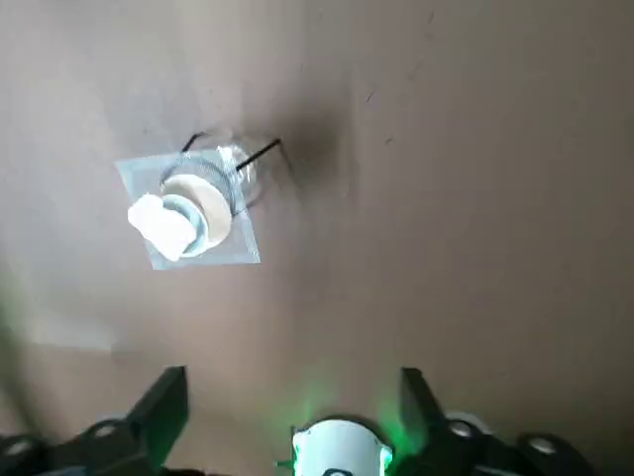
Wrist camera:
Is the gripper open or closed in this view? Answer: The gripper is open, with its two dark fingers spread apart.
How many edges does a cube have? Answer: A cube has twelve edges.
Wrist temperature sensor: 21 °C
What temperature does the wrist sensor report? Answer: 21 °C
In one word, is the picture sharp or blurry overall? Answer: Blurry
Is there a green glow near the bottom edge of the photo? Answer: Yes, a green glow shows near the bottom edge.
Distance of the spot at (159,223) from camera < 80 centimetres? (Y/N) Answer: Y
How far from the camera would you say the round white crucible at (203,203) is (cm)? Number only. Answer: 38.2
